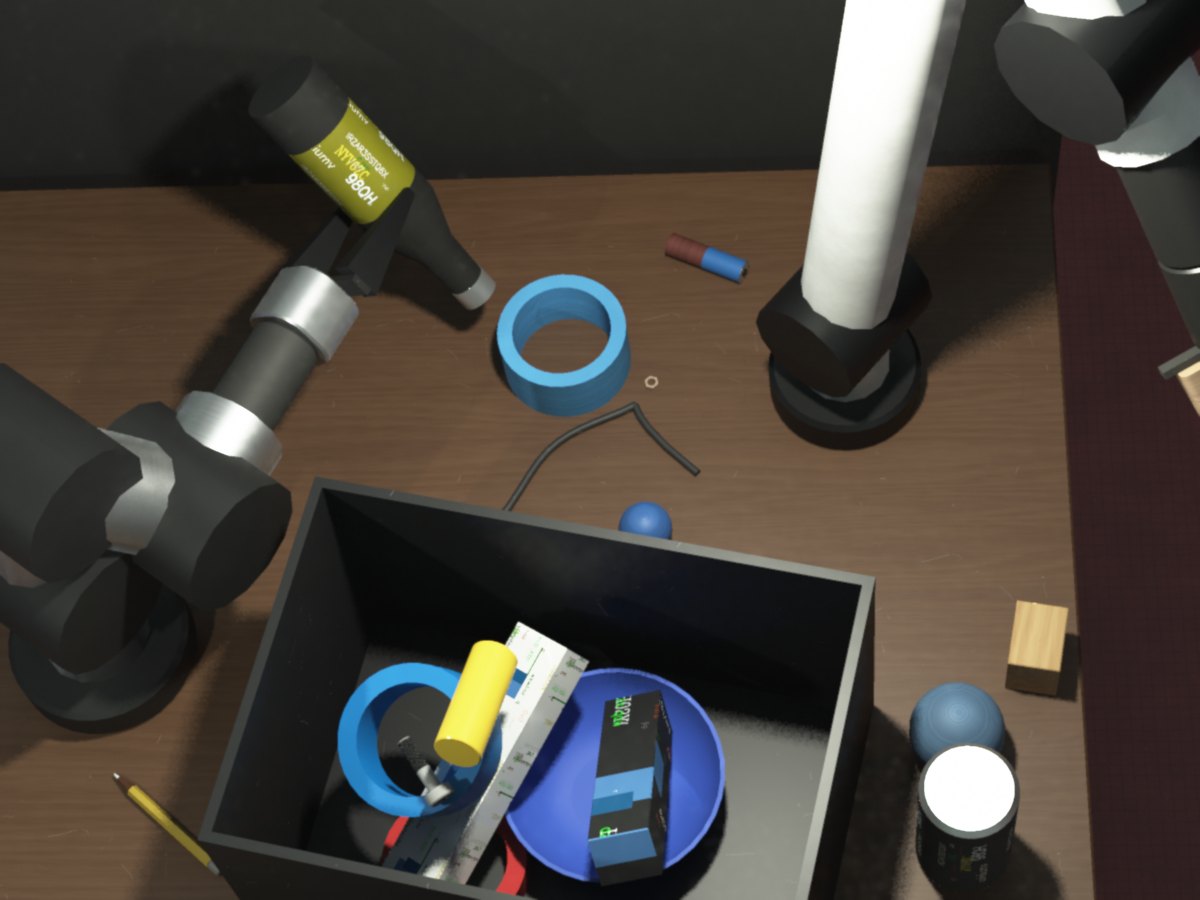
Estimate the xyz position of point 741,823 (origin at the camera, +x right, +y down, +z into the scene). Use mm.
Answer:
(100, 263, 1795)

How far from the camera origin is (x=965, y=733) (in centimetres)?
174.7

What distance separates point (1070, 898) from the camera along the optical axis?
1752mm

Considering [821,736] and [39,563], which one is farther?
[821,736]

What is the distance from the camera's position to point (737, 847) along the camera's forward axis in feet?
5.863

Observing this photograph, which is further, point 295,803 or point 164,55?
point 164,55

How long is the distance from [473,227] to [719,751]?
0.512 m

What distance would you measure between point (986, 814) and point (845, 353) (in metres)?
0.347

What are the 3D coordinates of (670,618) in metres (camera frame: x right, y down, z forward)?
(0.049, 0.116, 1.759)

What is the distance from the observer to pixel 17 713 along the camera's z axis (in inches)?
74.34

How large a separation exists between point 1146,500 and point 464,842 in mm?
1134

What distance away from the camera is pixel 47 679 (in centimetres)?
186.0

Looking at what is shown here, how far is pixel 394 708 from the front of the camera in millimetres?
1859

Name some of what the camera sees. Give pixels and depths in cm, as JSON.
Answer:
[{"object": "bolt", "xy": [426, 774], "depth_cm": 167.2}]

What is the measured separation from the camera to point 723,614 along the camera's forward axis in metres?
1.731

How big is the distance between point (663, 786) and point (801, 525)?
26.9 cm

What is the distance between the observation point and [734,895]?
177.1cm
